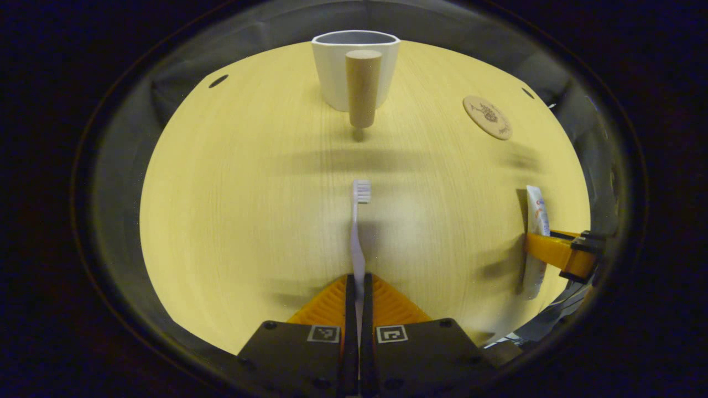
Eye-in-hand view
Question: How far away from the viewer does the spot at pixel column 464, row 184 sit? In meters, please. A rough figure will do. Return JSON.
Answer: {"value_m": 0.16}

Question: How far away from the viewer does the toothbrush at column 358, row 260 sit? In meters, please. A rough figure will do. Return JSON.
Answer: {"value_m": 0.14}

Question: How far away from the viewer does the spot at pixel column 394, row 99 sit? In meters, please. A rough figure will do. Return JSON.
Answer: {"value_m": 0.19}

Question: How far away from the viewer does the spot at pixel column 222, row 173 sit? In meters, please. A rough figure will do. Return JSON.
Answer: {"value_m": 0.16}

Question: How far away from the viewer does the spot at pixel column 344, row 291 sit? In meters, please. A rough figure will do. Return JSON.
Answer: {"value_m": 0.10}

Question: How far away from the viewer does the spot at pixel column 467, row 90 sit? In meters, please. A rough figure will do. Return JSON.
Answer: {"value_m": 0.20}

